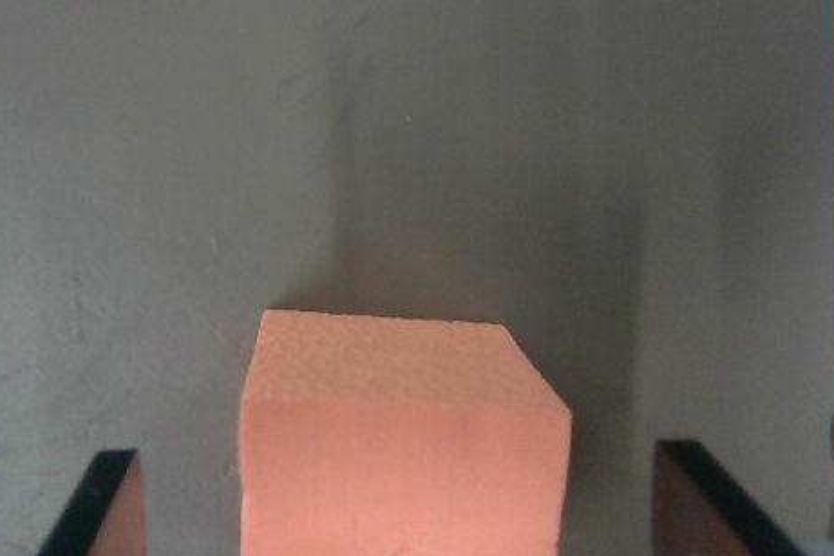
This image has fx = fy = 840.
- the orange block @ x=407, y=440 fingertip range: 0.6 inches
